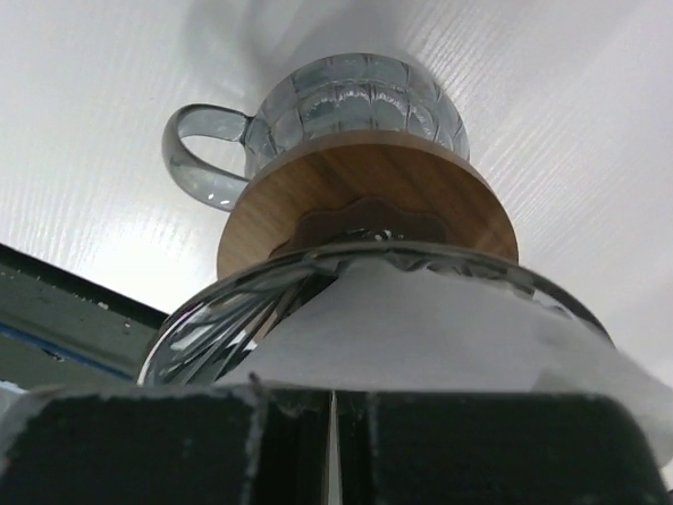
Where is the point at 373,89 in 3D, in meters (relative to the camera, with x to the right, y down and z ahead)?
(0.015, -0.067, 0.183)

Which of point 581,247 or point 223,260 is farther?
point 581,247

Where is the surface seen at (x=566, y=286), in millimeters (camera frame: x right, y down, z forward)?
(147, 22, 281)

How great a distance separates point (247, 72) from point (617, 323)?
0.932 feet

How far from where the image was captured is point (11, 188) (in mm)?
249

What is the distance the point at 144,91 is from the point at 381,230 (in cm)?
16.0

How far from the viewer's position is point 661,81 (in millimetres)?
211

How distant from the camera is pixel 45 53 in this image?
20.9 centimetres

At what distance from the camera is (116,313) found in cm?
29.9

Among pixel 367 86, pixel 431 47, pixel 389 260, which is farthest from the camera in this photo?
pixel 431 47

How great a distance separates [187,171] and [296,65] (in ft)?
0.288

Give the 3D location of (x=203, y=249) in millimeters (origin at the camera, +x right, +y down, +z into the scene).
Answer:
(-81, -2, 271)

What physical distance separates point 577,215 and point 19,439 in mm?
275

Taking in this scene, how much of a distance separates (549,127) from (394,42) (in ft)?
0.297

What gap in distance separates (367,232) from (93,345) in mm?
273

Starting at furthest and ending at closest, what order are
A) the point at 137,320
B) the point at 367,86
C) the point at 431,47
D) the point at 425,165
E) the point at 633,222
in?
the point at 137,320 → the point at 633,222 → the point at 431,47 → the point at 367,86 → the point at 425,165

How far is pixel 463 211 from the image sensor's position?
0.129 m

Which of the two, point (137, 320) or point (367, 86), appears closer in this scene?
point (367, 86)

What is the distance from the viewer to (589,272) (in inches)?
10.84

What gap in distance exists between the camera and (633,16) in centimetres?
19.7

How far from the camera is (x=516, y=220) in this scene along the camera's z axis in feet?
0.838

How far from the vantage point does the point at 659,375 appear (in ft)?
1.074

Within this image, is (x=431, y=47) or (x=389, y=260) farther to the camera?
(x=431, y=47)
